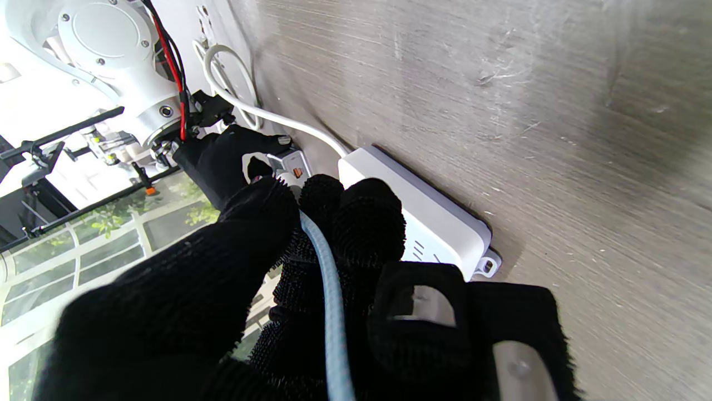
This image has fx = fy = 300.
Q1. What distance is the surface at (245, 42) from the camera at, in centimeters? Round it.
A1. It's 32 cm away.

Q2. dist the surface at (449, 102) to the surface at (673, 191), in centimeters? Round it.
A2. 9 cm

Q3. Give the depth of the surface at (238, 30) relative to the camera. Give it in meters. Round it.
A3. Around 0.32 m.

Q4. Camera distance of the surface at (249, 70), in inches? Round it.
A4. It's about 14 in away.

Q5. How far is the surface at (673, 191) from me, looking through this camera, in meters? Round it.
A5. 0.09 m from the camera.

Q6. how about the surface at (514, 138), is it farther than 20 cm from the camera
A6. no

